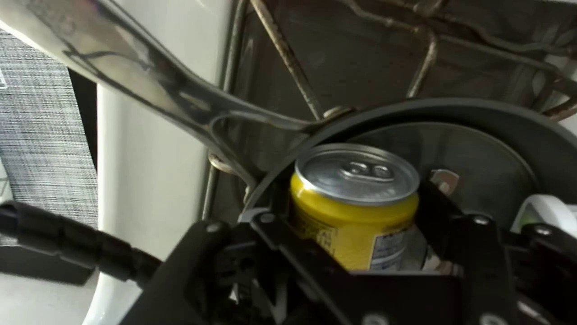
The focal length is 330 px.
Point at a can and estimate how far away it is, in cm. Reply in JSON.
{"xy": [351, 239], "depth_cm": 13.0}
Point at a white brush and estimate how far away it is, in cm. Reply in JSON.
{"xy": [547, 210], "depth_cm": 16.4}
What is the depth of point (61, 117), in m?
0.393
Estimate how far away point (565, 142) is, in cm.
14.8
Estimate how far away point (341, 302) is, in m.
0.073
